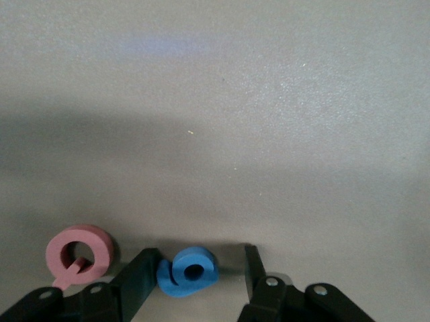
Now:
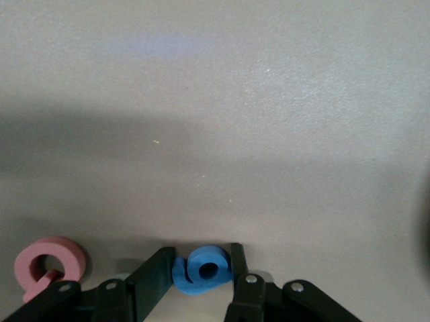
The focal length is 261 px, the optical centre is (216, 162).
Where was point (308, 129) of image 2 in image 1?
[340, 125]
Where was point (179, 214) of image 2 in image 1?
[208, 206]
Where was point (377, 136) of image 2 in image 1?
[408, 134]
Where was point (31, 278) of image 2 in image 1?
[62, 264]
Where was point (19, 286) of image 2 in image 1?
[49, 273]
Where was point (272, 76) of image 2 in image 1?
[307, 71]
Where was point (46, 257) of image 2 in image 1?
[77, 244]
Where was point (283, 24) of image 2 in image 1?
[320, 19]
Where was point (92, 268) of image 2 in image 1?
[120, 256]
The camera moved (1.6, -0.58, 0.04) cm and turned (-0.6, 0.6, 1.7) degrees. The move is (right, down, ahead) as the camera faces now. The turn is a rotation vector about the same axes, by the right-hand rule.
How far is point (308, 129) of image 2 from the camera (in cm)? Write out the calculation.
In image 1: (340, 125)
Lens distortion: small
With the camera's turn undone = (340, 125) rotated by (0.6, -0.6, -1.7) degrees = (336, 119)
Disparity in x = 336 − 308 = 28 px
Pixels from centre = 336 − 216 = 120 px
Depth = (focal length × move right − pixels from centre × move ahead) / disparity = (261 × 1.6 − 120 × 0.04) / 28 = (417.6 − 4.8) / 28 = 412.8 / 28 = 14.7 cm
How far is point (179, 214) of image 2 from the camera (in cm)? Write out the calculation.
In image 1: (208, 206)
Lens distortion: small
With the camera's turn undone = (208, 206) rotated by (0.6, -0.6, -1.7) degrees = (207, 203)
Disparity in x = 207 − 179 = 28 px
Pixels from centre = 207 − 216 = -9 px
Depth = (focal length × move right − pixels from centre × move ahead) / disparity = (261 × 1.6 − (-9) × 0.04) / 28 = (417.6 − (-0.36)) / 28 = 417.96 / 28 = 14.9 cm
